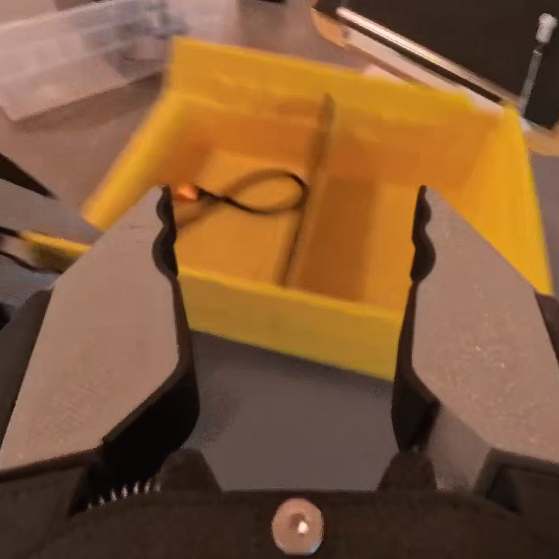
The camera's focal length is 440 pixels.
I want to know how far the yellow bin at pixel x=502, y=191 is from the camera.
30.4 cm

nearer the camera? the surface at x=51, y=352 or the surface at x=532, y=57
the surface at x=51, y=352

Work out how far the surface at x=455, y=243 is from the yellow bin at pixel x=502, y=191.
24.2 cm

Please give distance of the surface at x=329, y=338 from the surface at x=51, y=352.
20.2 cm

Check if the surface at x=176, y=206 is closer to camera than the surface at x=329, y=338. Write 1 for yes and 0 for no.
0

